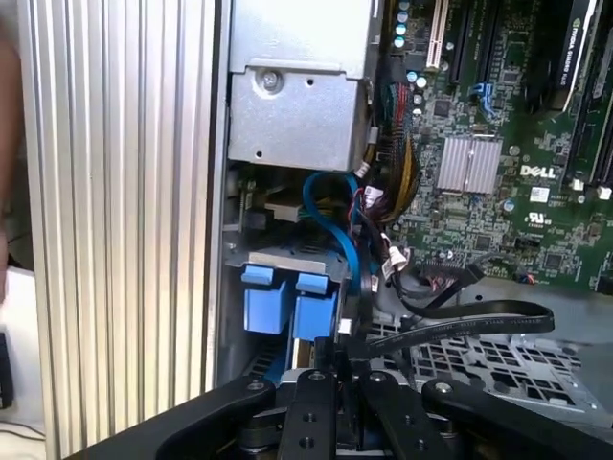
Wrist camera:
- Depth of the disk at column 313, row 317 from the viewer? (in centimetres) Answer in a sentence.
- The disk at column 313, row 317 sits 21.3 centimetres from the camera.
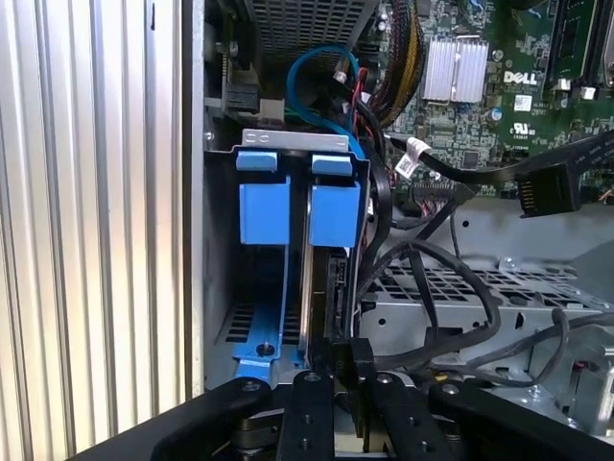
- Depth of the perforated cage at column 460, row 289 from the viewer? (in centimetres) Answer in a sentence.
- The perforated cage at column 460, row 289 sits 26.7 centimetres from the camera.
